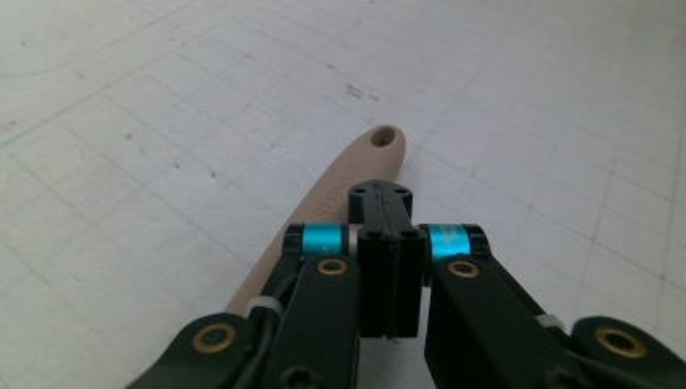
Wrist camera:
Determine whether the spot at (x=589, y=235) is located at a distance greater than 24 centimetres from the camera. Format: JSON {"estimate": false}
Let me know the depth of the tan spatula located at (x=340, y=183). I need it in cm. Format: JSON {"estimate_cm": 10.8}
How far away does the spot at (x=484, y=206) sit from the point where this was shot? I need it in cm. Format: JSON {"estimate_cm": 13.3}
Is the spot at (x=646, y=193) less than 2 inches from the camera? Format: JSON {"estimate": false}
